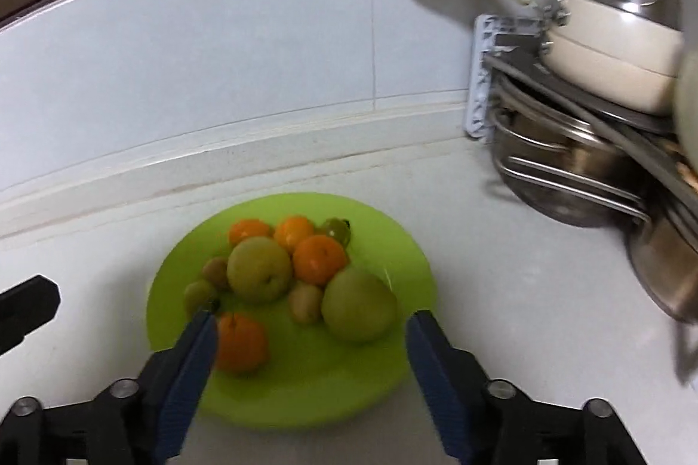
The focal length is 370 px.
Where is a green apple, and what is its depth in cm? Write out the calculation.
Location: (358, 308)
Endpoints: (331, 280), (382, 334)
Size in pixels = √((382 − 331)² + (334 − 280)²) = 74 px
Real size ≈ 4.8 cm
Depth = focal length × real size ÷ size in pixels = 370 × 4.8 ÷ 74 = 24.0 cm
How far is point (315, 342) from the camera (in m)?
0.248
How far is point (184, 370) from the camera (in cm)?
8.7
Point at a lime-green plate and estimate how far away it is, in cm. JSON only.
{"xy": [314, 378], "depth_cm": 22.3}
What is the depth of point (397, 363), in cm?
21.7
